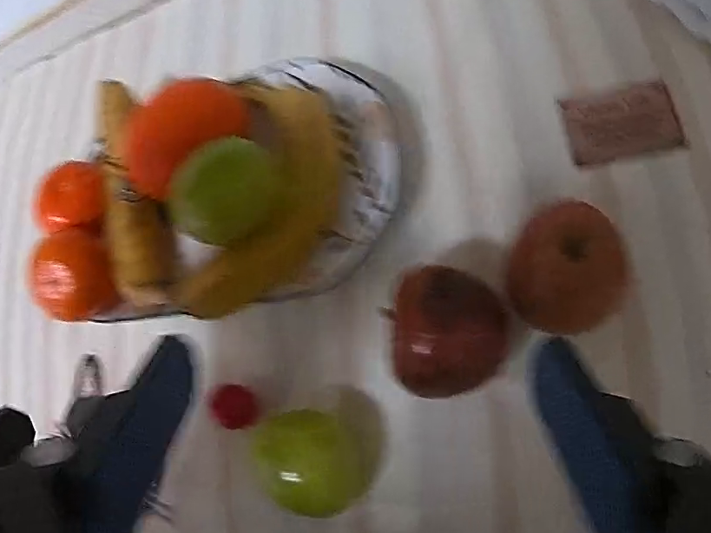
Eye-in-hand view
Rotate this picture by 180°. Which side is the bruised red apple at pixel (450, 319) on relative to the brown plaque, left or right?
[A] left
[B] right
[B] right
Measuring horizontal pixel position from the image's left edge, is the green apple at pixel (223, 197) nearer to that edge than the brown plaque?
[A] yes
[B] no
[A] yes
Suppose the bruised red apple at pixel (450, 319) gets carried past the green apple at pixel (223, 197) to its far side. Would it go right or left across the image?
[A] right
[B] left
[B] left
Suppose the picture is drawn on a screen starting at its bottom row. Which shows up first, the bruised red apple at pixel (450, 319) or the brown plaque?
[A] the brown plaque
[B] the bruised red apple
[B] the bruised red apple
